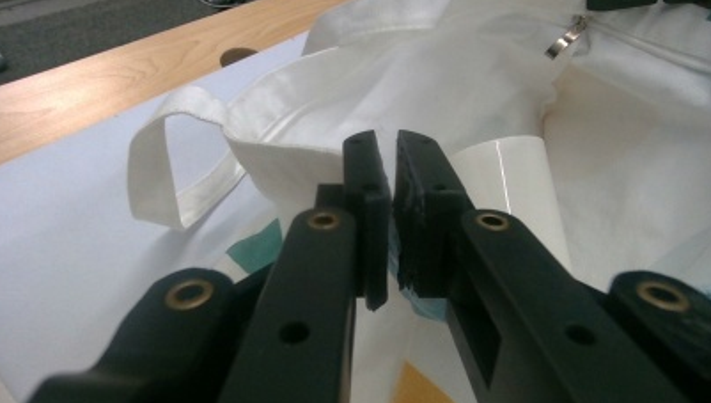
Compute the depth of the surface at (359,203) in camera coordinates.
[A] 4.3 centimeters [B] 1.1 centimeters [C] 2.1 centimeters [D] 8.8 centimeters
D
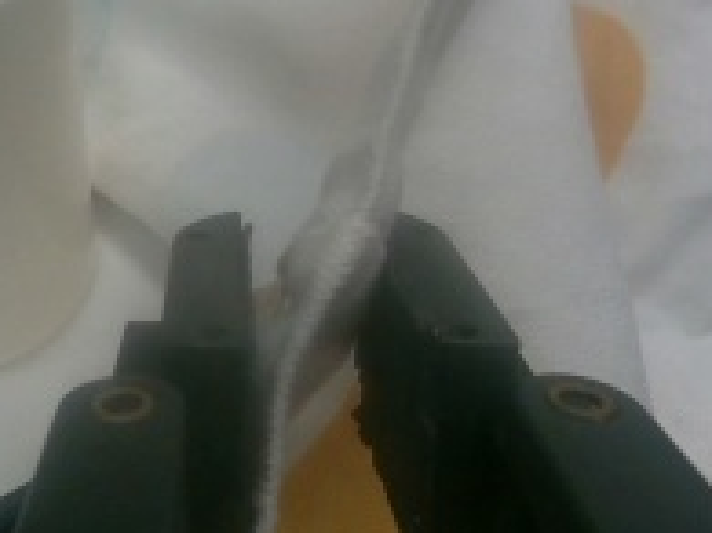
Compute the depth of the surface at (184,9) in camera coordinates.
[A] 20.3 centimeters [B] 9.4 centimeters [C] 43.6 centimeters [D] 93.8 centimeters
A
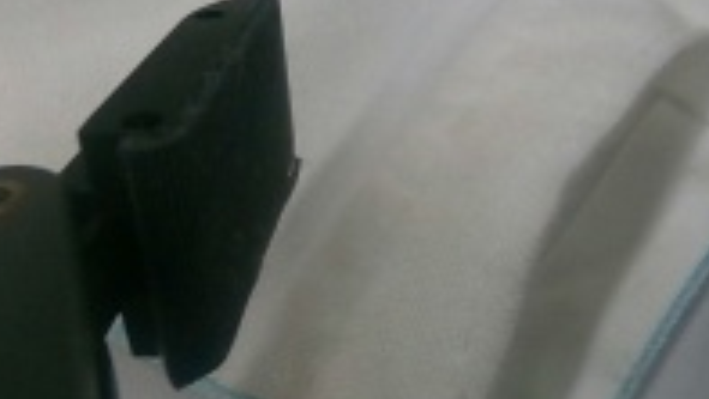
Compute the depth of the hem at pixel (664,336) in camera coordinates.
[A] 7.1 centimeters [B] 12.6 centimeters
B
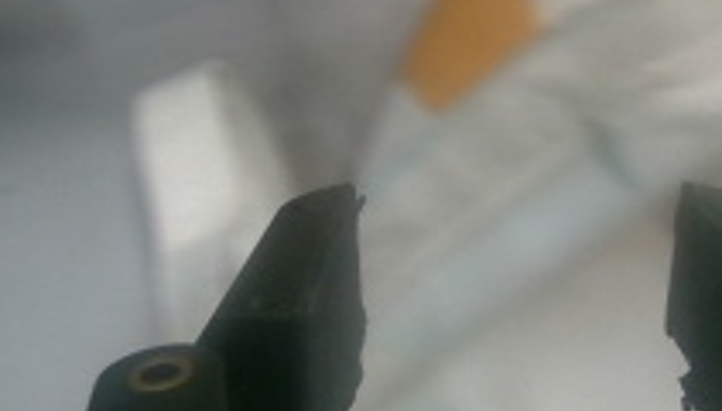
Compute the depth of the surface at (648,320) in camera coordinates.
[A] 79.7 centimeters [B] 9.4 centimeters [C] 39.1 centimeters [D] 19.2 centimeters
D
